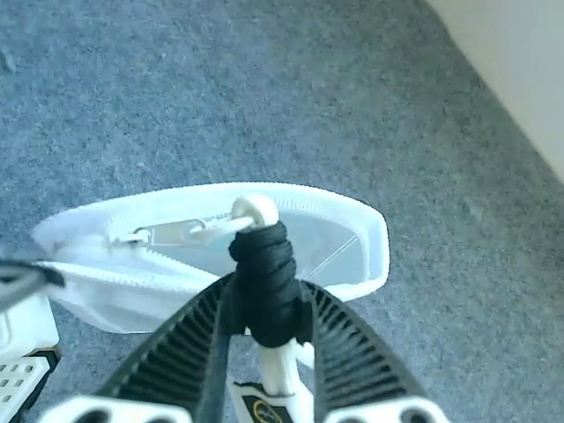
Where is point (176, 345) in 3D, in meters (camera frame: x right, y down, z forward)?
(-0.028, 0.032, 0.096)

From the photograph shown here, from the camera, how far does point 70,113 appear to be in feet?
1.099

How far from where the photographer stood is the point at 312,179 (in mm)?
375

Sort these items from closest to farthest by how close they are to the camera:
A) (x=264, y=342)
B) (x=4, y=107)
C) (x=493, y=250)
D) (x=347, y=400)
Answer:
(x=347, y=400) < (x=264, y=342) < (x=4, y=107) < (x=493, y=250)

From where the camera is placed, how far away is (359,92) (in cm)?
42.3

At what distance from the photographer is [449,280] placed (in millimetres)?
376

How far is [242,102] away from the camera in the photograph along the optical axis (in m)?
0.383

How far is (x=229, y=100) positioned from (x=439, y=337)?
11.45 inches

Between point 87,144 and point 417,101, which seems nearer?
point 87,144

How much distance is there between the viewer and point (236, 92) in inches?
15.13

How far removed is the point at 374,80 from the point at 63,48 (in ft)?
0.994

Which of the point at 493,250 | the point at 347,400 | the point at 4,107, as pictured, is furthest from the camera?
the point at 493,250

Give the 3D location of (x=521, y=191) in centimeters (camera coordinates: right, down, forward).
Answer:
(24.6, -2.2, 43.0)

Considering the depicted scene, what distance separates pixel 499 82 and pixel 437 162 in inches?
5.33

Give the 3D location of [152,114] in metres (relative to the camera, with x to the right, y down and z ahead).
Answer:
(-0.125, -0.087, 0.354)

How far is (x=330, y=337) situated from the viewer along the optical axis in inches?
3.92

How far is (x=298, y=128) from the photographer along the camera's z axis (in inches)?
15.32

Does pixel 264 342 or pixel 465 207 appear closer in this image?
pixel 264 342

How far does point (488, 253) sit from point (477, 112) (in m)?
0.165

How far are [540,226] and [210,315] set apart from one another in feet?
1.387

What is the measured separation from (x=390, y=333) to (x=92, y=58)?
0.359 meters

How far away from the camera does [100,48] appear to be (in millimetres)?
362

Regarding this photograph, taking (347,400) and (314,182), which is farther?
(314,182)
